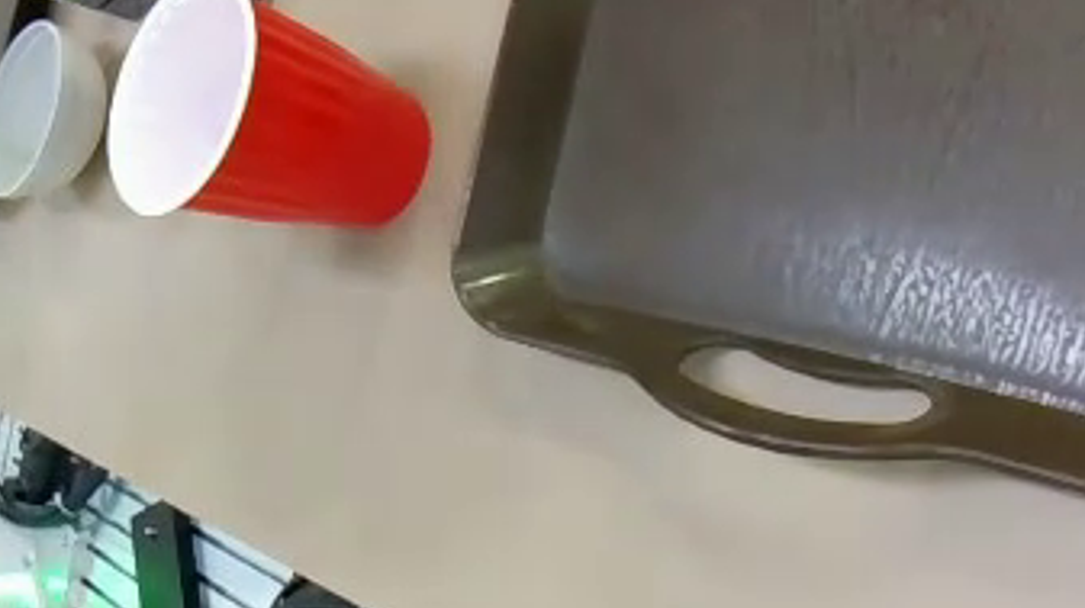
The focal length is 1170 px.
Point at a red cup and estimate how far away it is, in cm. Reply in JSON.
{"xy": [249, 117], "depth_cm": 40.0}
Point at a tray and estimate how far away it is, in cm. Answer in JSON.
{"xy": [915, 62], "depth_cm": 32.0}
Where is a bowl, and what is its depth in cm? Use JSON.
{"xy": [49, 94], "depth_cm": 67.8}
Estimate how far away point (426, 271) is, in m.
0.475
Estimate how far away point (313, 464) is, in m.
0.519
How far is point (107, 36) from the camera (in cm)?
70.2
